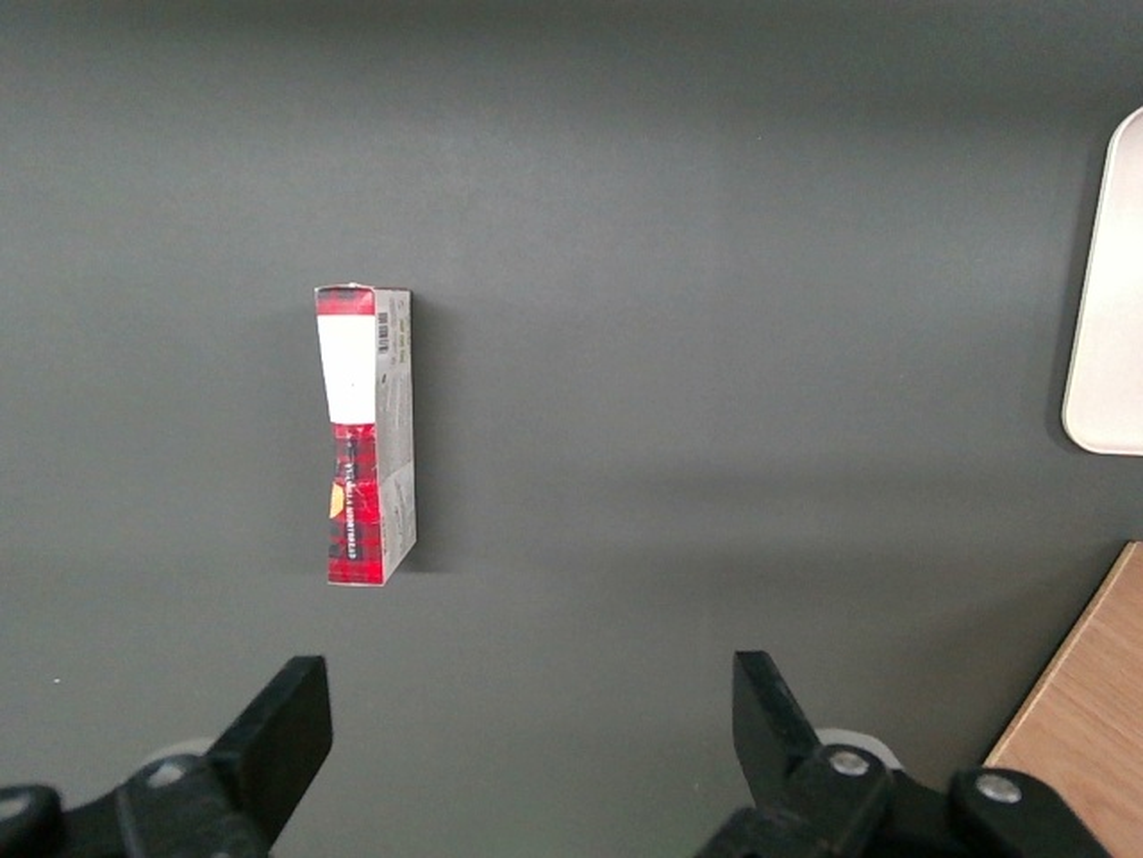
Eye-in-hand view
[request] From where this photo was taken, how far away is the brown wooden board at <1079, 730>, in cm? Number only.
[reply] 51.8
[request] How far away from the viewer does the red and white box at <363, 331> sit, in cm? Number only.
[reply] 43.9
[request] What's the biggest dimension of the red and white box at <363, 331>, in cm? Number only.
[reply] 20.0
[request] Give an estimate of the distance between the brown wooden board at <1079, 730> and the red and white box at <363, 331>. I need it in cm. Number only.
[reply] 59.3
